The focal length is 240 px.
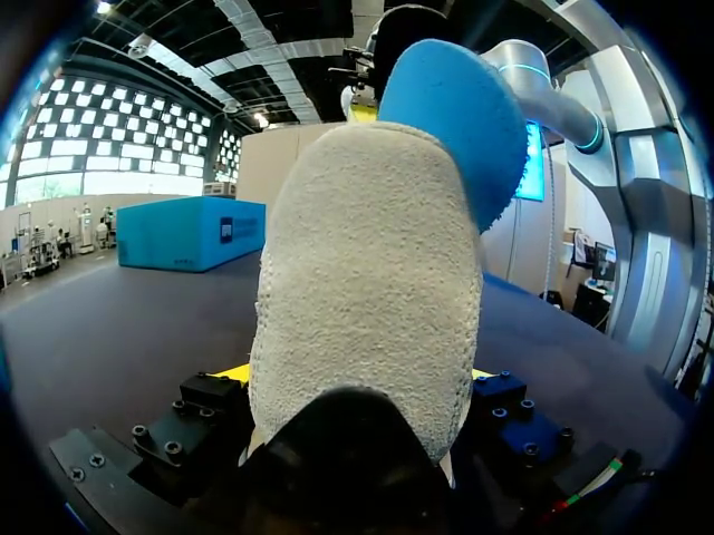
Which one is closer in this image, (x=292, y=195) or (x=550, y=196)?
(x=292, y=195)

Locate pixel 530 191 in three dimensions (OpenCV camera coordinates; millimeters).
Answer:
(1331, -621, 1344)

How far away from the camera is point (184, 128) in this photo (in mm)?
4182

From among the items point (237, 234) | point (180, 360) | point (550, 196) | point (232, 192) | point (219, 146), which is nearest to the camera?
point (180, 360)

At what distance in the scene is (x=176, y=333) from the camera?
0.17 meters

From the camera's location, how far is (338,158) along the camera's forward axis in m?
0.06

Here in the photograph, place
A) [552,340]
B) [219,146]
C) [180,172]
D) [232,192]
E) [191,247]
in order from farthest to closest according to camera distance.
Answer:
[219,146] > [180,172] > [232,192] > [191,247] > [552,340]

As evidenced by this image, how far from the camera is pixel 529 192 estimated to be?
1.35m

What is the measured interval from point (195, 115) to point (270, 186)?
5.29 metres

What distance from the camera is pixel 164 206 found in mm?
331

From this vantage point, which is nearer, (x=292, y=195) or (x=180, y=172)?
(x=292, y=195)

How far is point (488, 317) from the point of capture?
0.26 m

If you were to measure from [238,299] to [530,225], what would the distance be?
8.912ft

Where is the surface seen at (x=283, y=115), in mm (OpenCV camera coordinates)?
(-1963, -4374, 5266)

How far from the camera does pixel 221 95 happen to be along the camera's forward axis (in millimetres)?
3876

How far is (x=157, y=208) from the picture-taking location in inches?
13.04

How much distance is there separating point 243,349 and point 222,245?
1.157 feet

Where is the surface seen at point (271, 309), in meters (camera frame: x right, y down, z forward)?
(-0.022, 0.010, 0.060)

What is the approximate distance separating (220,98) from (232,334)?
265.47 inches

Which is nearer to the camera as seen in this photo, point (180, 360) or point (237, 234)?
point (180, 360)

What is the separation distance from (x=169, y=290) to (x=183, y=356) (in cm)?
19.1

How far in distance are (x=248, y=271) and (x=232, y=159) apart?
674.7 centimetres

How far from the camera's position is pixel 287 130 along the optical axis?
2218 mm
